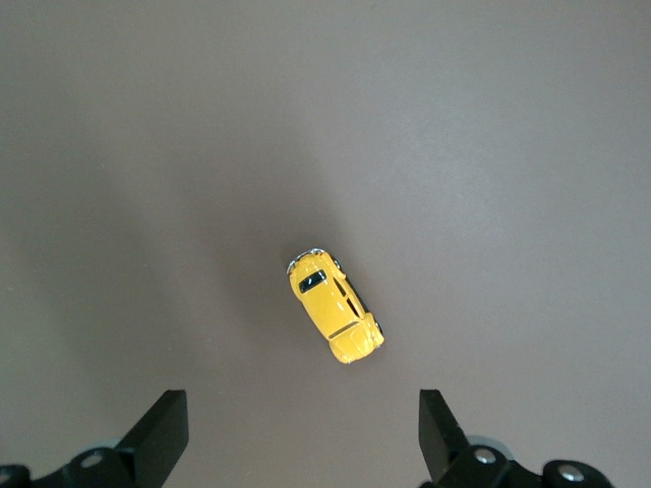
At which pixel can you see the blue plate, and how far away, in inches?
There isn't a blue plate in this view.
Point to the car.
(336, 306)
